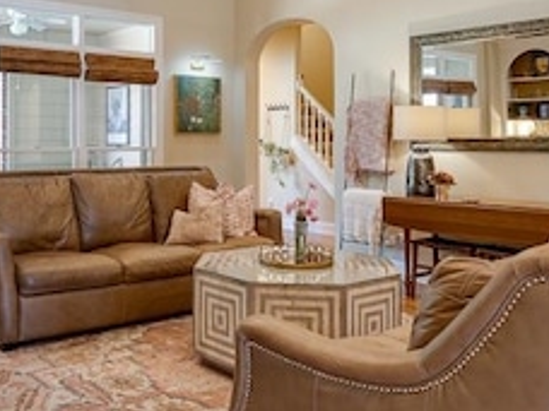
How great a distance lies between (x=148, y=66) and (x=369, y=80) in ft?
7.28

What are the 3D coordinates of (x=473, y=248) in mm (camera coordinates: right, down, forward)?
(1475, 302, 5353)

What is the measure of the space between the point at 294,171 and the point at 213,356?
14.5 ft

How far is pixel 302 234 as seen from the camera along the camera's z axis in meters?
3.70

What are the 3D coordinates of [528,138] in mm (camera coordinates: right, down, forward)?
(1823, -514, 5106)

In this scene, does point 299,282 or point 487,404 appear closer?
point 487,404

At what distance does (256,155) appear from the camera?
7605mm

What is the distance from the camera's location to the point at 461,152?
549cm

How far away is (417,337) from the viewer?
177 centimetres

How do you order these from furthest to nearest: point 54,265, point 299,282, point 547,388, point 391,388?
1. point 54,265
2. point 299,282
3. point 391,388
4. point 547,388

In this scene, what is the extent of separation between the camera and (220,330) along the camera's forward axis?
11.5 feet

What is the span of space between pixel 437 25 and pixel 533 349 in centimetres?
447

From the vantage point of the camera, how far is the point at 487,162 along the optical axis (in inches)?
211

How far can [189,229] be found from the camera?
4813 millimetres

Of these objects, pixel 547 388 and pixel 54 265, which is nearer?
pixel 547 388

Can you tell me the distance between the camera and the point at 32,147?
19.5ft

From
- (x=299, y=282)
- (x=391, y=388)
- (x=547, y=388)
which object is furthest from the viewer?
(x=299, y=282)

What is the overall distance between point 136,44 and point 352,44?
2168 millimetres

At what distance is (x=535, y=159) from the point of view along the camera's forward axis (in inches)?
201

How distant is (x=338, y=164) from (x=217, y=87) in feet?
6.01

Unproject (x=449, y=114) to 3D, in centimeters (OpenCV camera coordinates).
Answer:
(135, -74, 543)

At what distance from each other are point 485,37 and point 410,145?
1060 millimetres
